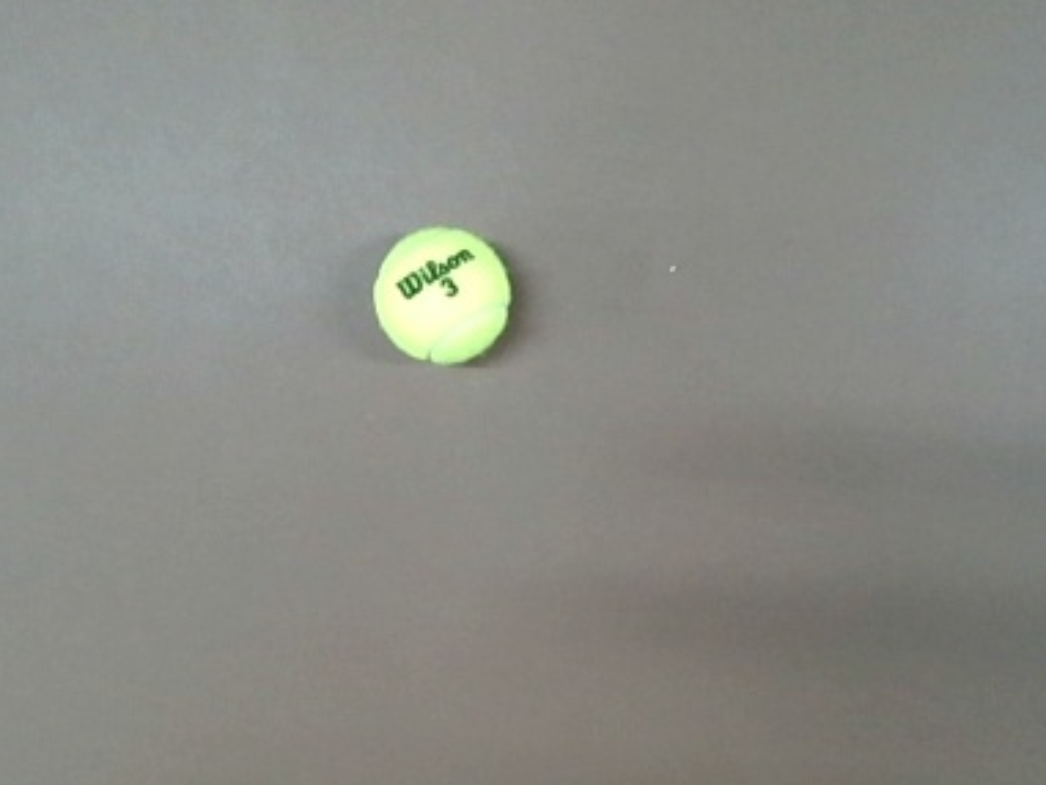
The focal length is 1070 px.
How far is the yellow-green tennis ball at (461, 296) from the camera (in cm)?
53.1
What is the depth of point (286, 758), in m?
0.624
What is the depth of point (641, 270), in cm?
57.4
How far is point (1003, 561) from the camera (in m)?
0.596
